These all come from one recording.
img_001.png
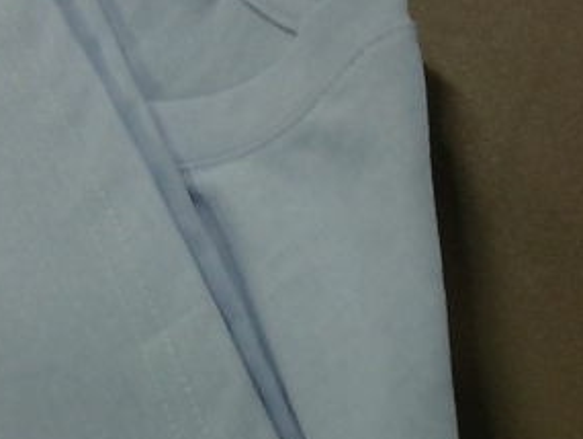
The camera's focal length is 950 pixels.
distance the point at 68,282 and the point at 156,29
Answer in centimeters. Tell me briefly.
About 6.8 centimetres.
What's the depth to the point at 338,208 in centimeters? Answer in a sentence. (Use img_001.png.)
It's 22.0 centimetres away.
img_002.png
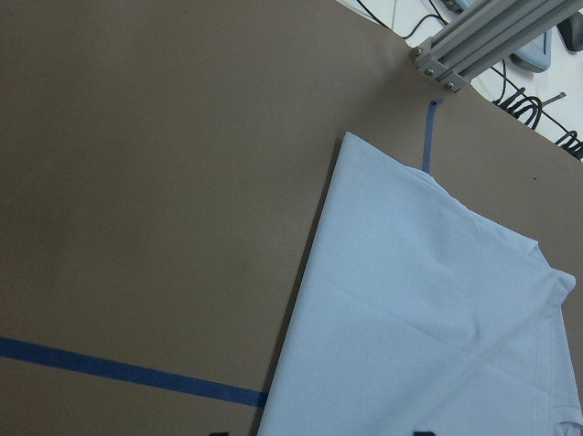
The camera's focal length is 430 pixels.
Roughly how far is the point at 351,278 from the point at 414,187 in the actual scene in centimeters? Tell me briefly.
About 13.3 centimetres apart.
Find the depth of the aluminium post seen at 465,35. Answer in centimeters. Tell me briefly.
Looks like 43.5 centimetres.
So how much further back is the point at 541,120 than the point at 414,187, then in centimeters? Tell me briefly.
Roughly 34.5 centimetres.
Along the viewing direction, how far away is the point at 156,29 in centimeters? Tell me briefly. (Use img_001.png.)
About 25.0 centimetres.
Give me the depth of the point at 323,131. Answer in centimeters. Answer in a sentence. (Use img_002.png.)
That's 40.1 centimetres.
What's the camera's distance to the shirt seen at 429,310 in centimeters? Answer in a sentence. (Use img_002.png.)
It's about 40.2 centimetres away.
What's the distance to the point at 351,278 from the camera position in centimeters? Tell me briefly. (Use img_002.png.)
Roughly 36.9 centimetres from the viewpoint.
